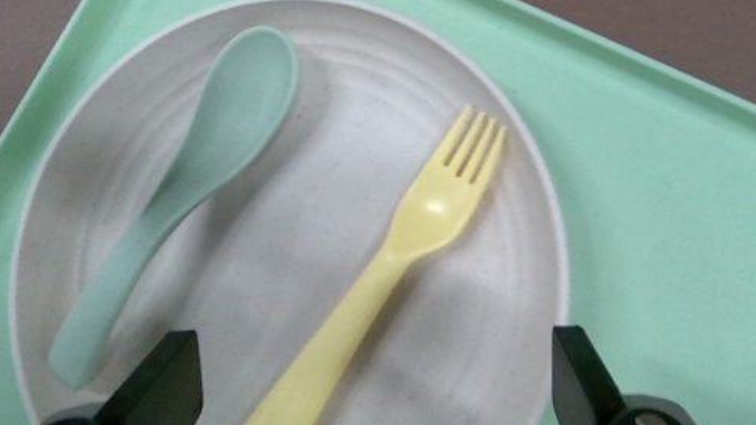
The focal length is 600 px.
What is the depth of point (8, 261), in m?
0.25
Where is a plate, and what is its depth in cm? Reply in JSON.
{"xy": [367, 124], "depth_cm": 23.7}
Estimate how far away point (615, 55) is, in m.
0.22
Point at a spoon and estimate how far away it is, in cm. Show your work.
Location: (213, 152)
Edges: (77, 386), (283, 32)
Span in the image = sqrt((283 - 77)**2 + (386 - 32)**2) = 410 px
Actual span ~ 14.2 cm
Depth = focal length * actual span / span in the image = 600 * 14.2 / 410 = 20.8 cm
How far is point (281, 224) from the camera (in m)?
0.23
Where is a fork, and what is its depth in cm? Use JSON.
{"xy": [414, 230], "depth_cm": 21.5}
